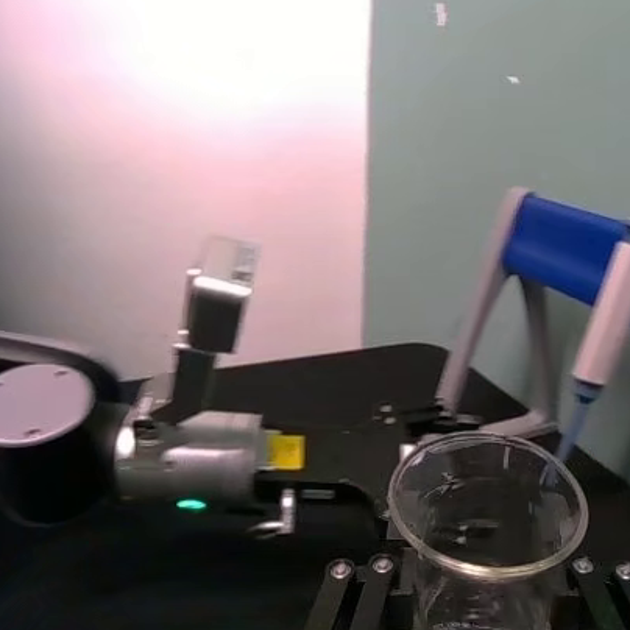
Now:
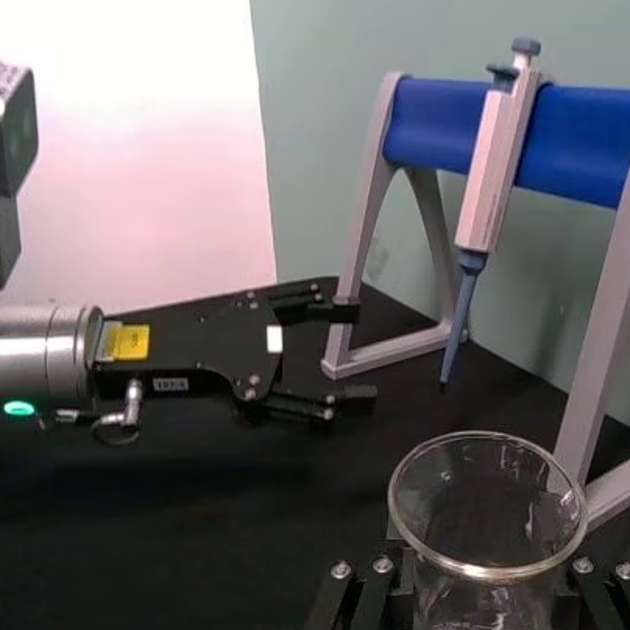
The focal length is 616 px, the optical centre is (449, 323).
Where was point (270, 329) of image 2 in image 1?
[403, 447]
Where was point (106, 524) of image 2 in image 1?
[236, 599]
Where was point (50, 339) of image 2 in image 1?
[227, 450]
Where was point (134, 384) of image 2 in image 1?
[289, 493]
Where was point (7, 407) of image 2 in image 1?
[181, 503]
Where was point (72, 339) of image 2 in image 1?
[245, 451]
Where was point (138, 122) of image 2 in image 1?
[257, 184]
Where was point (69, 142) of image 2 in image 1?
[196, 200]
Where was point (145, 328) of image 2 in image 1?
[300, 438]
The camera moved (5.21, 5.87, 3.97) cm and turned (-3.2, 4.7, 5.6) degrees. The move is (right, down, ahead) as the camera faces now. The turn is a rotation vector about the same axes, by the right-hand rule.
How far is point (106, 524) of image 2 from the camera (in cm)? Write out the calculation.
Match in image 1: (236, 599)
Lens distortion: small
Corrected for the turn = (236, 599) rotated by (3.2, -4.7, -5.6) degrees = (211, 588)
Parallax in x = 211 - 106 = 105 px
Pixels from centre = 211 - 449 = -238 px
Depth = (focal length × move right - pixels from centre × move ahead) / parallax = (616 × 5.21 - (-238) × 3.97) / 105 = (3209.36 - (-944.86)) / 105 = 4154.22 / 105 = 39.6 cm
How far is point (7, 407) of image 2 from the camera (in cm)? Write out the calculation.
Match in image 1: (181, 503)
Lens distortion: too large to triangulate
Estimated depth ≈ 31.1 cm
